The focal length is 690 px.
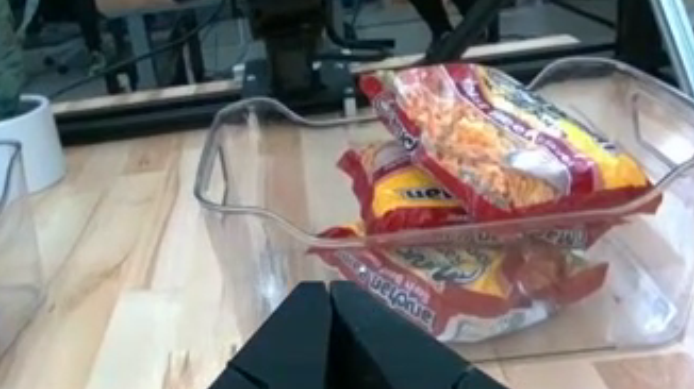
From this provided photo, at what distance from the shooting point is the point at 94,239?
546 millimetres

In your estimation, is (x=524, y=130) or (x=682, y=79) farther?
(x=682, y=79)

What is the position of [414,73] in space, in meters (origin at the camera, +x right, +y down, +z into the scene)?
(0.039, -0.073, 0.425)

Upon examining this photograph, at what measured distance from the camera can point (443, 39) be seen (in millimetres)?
789

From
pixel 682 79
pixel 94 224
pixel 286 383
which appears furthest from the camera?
pixel 682 79

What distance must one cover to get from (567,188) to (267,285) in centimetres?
15.9

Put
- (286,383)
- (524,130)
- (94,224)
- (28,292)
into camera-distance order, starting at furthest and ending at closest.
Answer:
(94,224), (28,292), (524,130), (286,383)

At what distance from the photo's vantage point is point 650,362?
1.212 ft

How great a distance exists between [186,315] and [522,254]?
212mm

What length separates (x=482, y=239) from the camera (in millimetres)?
344

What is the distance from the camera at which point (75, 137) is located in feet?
2.56

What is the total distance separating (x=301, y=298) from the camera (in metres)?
0.10

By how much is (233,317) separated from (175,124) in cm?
40.7

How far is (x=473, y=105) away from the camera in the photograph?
40.3cm

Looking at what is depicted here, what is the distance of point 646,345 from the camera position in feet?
1.25

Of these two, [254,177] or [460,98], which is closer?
[460,98]

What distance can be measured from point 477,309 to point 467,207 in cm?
5.3

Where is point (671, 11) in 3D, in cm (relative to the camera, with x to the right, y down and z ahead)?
(33.2, -19.0, 75.6)

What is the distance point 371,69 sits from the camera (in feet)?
2.67

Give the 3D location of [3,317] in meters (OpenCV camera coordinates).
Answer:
(-0.220, 0.079, 0.415)

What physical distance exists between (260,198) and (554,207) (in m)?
0.30

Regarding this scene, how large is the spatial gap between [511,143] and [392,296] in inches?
4.03

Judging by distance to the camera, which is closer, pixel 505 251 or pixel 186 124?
pixel 505 251
